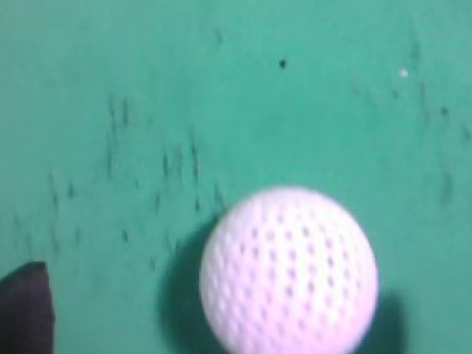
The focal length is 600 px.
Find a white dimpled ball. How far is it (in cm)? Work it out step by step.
Pixel: (288, 273)
Endpoints: (200, 282), (377, 282)
Size in the image = 377 - 200 = 177 px
True size ≈ 3.9 cm
Depth = focal length × true size / size in the image = 600 × 3.9 / 177 = 13.2 cm
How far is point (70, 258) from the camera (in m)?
0.158
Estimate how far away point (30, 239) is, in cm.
15.7
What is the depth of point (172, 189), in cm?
15.7
